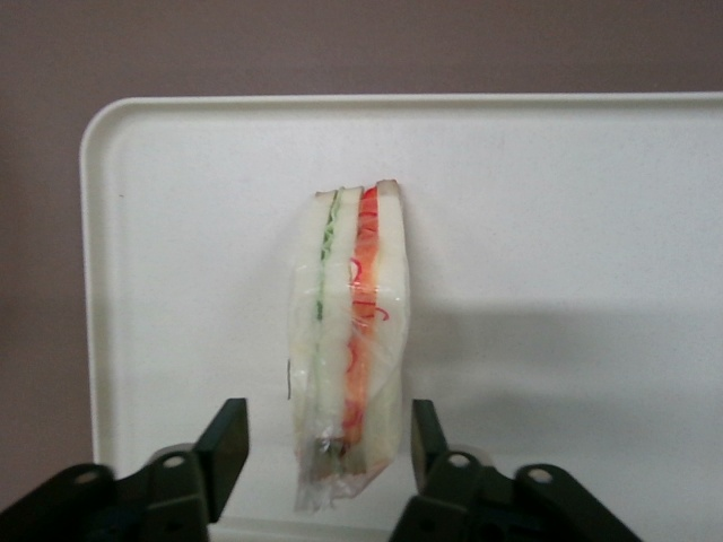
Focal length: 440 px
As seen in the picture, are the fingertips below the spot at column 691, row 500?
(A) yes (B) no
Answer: B
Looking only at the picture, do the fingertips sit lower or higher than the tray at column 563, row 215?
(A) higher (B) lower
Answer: B
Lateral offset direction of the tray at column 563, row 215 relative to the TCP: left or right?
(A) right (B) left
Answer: A
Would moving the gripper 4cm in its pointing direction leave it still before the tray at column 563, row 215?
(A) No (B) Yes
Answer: B
